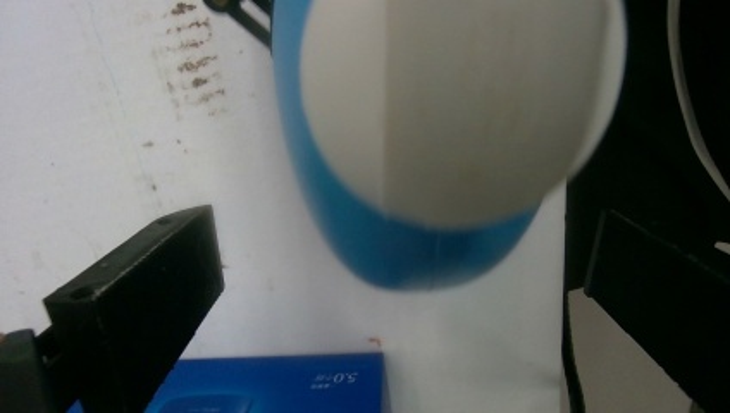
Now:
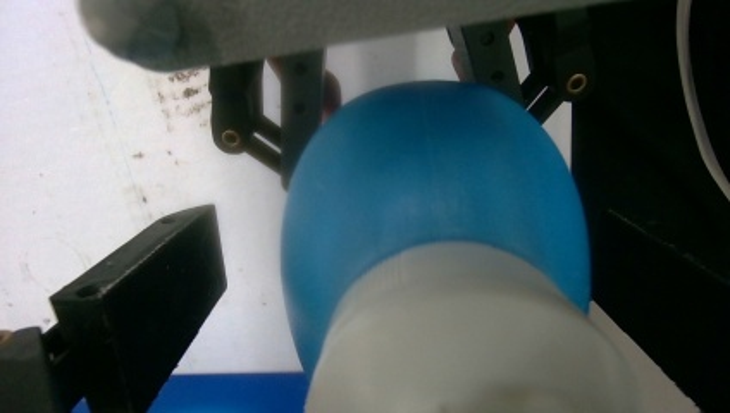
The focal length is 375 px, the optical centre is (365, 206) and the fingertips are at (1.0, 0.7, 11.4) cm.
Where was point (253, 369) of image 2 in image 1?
[261, 353]
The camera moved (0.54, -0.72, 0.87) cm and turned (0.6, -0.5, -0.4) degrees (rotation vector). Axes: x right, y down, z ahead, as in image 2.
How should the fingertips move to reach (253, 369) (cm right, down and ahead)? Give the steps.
Match in image 1: (261, 353)
Lens distortion: small
Without the rotation = (261, 353) rotated by (-0.6, 0.5, 0.4) degrees = (263, 356)
Parallax in y = 356 - 369 = -13 px
Pixels from centre = 356 - 206 = 150 px
Depth = (focal length * move down - pixels from centre * move ahead) / parallax = (375 * (-0.72) - 150 * 0.87) / (-13) = (-270 - 130.5) / (-13) = -400.5 / (-13) = 30.8 cm
Right of the camera = (x - centre x) * depth / focal length = (253 - 365) * 30.8 / 375 = -9.2 cm
Down from the camera = (y - centre y) * depth / focal length = (369 - 206) * 30.8 / 375 = 13.4 cm
Offset = (right, down, depth) - fingertips = (-9.2, 13.4, 30.8) - (1.0, 0.7, 11.4) = (-10.2, 12.7, 19.4) cm
If I closed now, would that point be between the fingertips? no
